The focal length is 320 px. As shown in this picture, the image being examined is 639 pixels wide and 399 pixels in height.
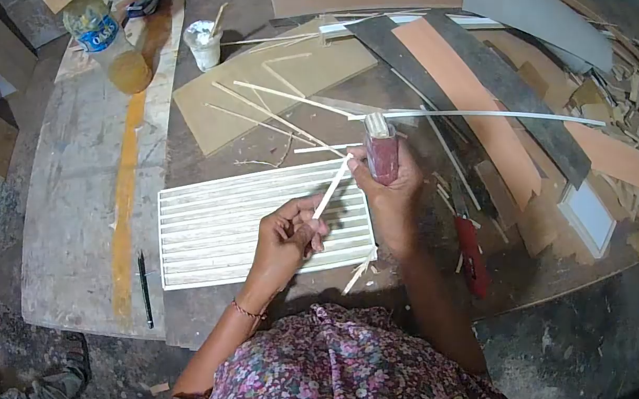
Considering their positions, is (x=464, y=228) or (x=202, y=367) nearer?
(x=202, y=367)

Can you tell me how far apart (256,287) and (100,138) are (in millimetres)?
558

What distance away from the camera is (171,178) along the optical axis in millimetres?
521

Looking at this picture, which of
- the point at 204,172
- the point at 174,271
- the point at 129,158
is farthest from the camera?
the point at 129,158

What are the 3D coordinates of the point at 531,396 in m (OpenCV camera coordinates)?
(1.105, 0.964, 1.136)

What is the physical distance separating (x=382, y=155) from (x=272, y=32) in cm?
46.4

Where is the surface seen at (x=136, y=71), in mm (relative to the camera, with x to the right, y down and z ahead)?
(-397, -289, 590)

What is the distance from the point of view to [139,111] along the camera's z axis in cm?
61.7

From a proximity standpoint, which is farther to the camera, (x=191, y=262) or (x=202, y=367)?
(x=191, y=262)

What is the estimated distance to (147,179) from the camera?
573mm

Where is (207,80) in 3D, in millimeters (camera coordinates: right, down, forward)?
(-208, -228, 556)

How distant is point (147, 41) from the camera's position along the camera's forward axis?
2.225 ft

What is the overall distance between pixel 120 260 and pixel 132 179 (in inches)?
6.60

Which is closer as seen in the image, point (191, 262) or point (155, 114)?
point (191, 262)

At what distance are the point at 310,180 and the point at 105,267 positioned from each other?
43.5 centimetres

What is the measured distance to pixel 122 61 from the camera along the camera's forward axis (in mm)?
554

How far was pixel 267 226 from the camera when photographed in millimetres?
345

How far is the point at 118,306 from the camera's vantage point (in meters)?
0.499

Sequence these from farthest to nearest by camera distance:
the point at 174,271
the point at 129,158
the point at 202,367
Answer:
the point at 129,158
the point at 174,271
the point at 202,367

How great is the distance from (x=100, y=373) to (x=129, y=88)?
4.724 feet

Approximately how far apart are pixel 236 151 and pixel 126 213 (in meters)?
0.261

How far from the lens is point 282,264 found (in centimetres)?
33.2

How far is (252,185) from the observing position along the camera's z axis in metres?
0.506
